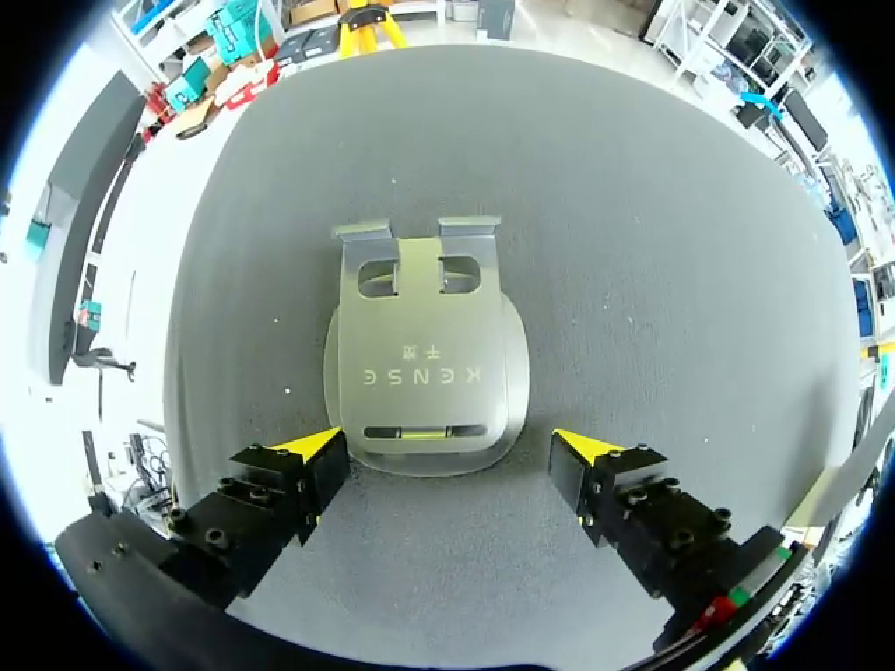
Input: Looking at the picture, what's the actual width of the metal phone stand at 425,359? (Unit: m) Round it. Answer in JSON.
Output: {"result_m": 0.08}
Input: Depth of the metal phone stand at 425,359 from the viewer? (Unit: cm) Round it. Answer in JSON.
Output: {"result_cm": 10}
